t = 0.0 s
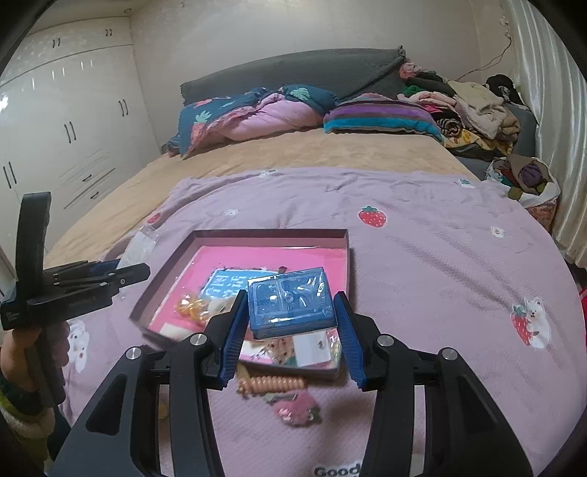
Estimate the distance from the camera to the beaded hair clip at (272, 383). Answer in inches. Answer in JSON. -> {"value_in": 7.9}
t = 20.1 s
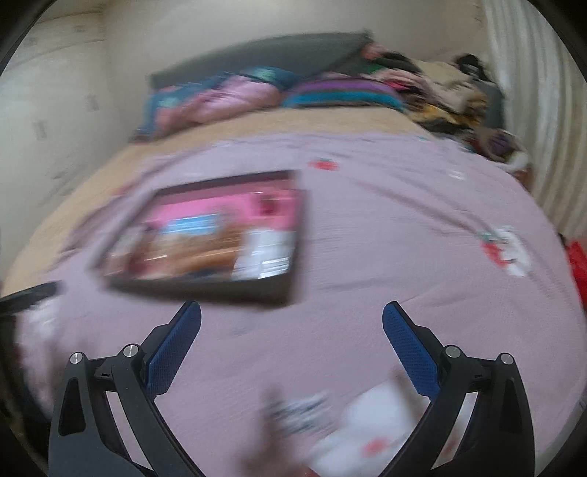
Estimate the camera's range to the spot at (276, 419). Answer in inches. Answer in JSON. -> {"value_in": 5.1}
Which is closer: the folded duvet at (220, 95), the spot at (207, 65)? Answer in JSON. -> {"value": "folded duvet at (220, 95)"}
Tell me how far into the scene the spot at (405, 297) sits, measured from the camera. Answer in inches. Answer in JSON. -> {"value_in": 7.6}
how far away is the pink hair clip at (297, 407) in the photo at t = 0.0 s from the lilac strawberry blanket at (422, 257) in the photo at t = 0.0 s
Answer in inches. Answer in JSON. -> {"value_in": 11.0}
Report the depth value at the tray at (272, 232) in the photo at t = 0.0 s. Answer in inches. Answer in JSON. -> {"value_in": 15.3}
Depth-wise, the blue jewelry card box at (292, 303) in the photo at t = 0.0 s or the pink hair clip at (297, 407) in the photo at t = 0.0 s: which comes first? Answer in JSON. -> {"value": "blue jewelry card box"}
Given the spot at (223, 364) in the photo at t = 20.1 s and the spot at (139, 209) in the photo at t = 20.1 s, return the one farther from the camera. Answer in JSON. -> {"value": "spot at (139, 209) in the photo at t = 20.1 s"}
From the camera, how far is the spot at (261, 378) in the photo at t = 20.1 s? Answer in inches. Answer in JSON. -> {"value_in": 6.3}
